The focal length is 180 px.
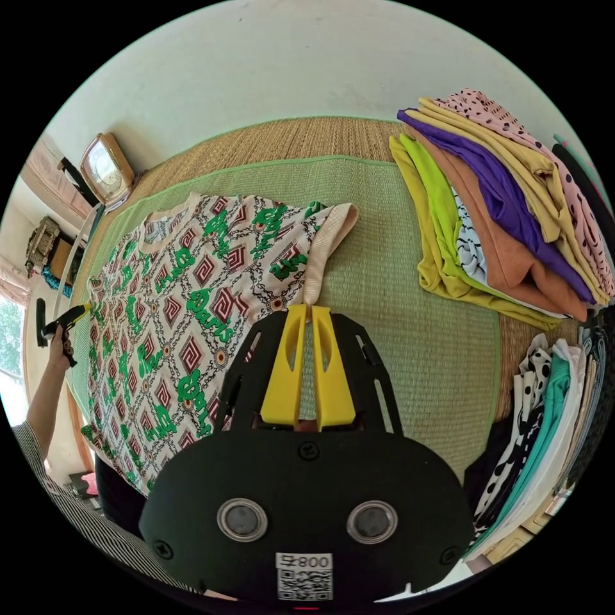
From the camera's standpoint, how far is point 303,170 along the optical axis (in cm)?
26.5

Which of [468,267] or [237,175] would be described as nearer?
[468,267]

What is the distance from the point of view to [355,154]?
26.6cm

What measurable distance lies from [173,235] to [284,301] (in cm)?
28.4

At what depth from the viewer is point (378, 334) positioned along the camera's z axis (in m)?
0.185

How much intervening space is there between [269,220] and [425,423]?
33.7 centimetres

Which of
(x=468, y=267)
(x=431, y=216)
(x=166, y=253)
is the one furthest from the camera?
(x=166, y=253)

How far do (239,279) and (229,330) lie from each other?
2.67 inches

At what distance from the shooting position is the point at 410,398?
0.535 feet

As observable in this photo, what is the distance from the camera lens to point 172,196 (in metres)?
0.323

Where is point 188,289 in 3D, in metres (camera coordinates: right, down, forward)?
(-0.188, -0.037, 0.243)

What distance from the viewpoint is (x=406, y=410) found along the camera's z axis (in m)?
0.160

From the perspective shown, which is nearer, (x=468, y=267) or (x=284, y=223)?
(x=468, y=267)

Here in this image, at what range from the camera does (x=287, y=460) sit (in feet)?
0.137

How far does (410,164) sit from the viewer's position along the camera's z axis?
8.89 inches

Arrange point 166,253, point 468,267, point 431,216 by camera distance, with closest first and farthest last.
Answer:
point 468,267 → point 431,216 → point 166,253

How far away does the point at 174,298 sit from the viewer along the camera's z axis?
0.242 m

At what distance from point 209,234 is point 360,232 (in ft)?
0.786

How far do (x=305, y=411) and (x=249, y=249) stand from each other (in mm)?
221

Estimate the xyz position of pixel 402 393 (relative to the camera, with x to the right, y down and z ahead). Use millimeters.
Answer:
(100, 86, 166)

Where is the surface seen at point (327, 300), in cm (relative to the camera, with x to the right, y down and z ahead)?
(2.1, -1.4, 20.0)

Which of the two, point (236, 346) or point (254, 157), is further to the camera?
point (254, 157)

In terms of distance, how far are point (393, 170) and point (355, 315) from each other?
0.278 meters
